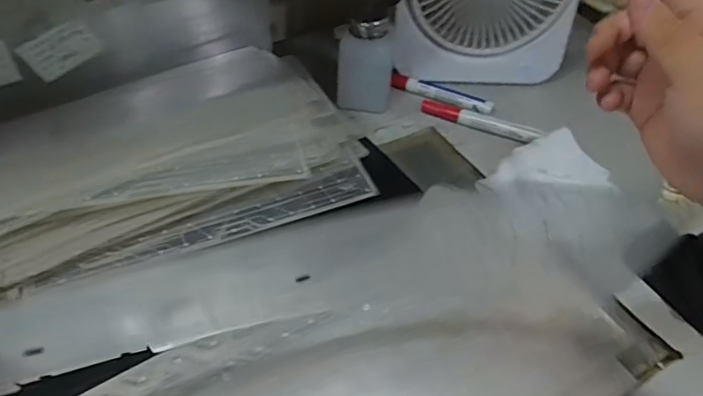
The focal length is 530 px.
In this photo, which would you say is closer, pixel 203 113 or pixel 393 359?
pixel 393 359

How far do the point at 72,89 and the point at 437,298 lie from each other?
0.388 meters

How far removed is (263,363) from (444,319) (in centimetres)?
12.2

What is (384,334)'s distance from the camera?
341mm

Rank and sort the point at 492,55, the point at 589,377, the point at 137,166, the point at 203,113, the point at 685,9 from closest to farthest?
the point at 685,9, the point at 589,377, the point at 137,166, the point at 203,113, the point at 492,55

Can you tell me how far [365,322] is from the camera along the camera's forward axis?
348 mm

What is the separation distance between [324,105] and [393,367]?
0.252m

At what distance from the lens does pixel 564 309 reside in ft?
1.200

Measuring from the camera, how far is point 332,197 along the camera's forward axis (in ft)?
1.483

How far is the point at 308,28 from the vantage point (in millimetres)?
721

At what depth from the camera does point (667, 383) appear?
355mm

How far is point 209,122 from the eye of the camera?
45.4 centimetres

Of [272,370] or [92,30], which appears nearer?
[272,370]

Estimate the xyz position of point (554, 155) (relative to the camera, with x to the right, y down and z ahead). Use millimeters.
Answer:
(201, -42, 518)

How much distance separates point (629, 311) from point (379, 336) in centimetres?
20.2

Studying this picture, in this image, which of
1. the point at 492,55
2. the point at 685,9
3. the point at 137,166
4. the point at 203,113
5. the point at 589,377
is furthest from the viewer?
the point at 492,55

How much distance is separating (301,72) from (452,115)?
0.551 ft

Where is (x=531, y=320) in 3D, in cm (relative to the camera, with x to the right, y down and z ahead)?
(12.4, 8.4, 36.0)

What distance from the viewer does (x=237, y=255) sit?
0.377 m

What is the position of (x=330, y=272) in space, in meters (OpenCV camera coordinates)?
(-0.015, 0.053, 0.376)

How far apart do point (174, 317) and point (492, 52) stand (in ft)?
1.457

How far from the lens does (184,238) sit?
41.2cm

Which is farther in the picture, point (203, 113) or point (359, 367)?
point (203, 113)
